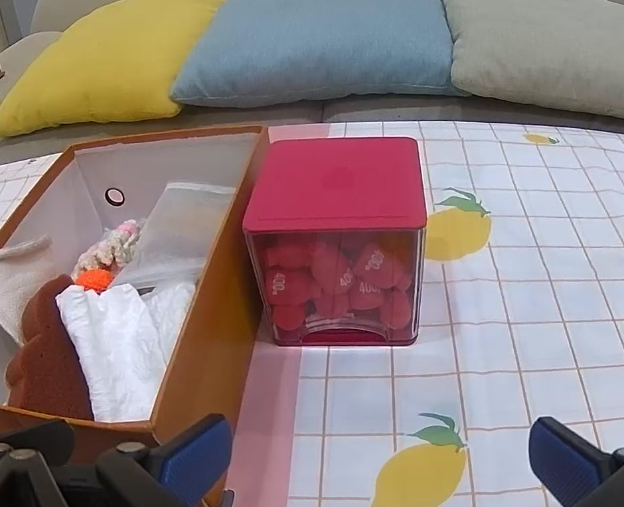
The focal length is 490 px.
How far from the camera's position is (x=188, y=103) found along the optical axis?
715mm

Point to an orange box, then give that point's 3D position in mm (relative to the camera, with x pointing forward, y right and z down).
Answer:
[194, 364], at (271, -67, 61)

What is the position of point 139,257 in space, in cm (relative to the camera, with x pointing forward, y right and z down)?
(36.7, -13.3, 0.1)

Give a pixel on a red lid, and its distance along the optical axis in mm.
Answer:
(338,186), 342 mm

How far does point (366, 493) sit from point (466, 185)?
35.9 centimetres

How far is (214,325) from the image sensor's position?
0.984ft

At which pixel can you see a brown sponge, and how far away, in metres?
(52, 367), 0.280 metres

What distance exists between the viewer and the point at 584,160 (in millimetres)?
552

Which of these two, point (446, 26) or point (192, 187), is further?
point (446, 26)

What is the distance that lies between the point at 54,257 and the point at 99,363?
215 millimetres

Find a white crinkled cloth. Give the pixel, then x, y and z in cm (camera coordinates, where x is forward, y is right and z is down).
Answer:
(125, 341), at (30.4, -12.2, 5.4)

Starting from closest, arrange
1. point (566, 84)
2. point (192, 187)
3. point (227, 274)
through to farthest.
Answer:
point (227, 274) < point (192, 187) < point (566, 84)

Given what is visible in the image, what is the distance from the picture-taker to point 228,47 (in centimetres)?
70.5

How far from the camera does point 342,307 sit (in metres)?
0.363

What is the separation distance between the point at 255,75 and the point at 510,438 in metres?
0.583

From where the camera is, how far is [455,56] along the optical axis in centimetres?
65.7

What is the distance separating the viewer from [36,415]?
0.215 m

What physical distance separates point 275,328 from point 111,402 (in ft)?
0.490

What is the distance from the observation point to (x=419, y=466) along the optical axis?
0.984ft

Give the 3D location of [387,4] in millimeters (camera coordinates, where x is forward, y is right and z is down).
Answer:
(752, 112, -420)

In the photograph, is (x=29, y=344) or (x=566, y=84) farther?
(x=566, y=84)
